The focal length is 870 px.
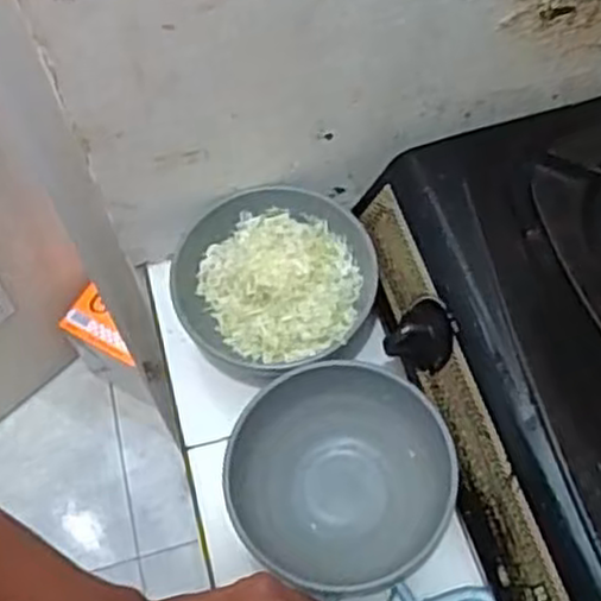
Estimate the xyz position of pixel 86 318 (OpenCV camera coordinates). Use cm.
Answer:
(-34.0, 2.8, 141.5)

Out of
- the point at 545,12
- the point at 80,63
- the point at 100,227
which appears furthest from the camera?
the point at 100,227

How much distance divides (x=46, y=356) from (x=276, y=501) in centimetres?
94.6

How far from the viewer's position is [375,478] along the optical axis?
66.4 cm

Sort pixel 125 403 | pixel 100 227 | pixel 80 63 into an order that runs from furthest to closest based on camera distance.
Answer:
pixel 125 403
pixel 100 227
pixel 80 63

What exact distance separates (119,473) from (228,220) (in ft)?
2.999

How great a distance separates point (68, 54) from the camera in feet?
1.781

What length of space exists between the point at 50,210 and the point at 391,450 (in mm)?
711

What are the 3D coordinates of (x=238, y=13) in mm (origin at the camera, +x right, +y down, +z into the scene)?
(-40, -183, 549)

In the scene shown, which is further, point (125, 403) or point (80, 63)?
point (125, 403)

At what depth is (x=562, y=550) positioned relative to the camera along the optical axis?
1.806 ft

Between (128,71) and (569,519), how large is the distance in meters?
0.406

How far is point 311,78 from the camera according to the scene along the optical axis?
0.619 m

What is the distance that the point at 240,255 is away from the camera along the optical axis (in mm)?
699

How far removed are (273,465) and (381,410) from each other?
9.1cm

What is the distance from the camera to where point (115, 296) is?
1.397 meters

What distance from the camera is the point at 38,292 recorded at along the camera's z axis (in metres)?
1.366

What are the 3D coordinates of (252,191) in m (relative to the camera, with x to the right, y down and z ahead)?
(-0.040, -0.090, 0.721)

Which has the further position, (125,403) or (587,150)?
(125,403)

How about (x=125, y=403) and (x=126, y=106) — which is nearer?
(x=126, y=106)

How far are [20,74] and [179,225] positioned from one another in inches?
16.35

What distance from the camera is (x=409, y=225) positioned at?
66.4cm

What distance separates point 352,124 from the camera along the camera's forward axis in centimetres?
67.9
